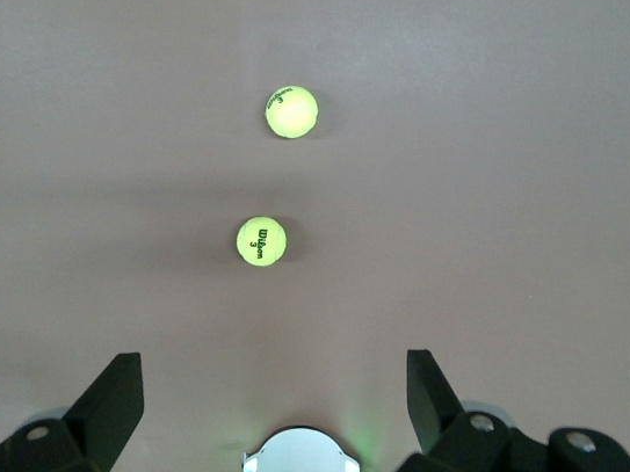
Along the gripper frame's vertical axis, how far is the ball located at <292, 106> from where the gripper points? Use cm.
It's 13 cm up.
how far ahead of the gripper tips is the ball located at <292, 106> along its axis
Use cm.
Estimated 42 cm.
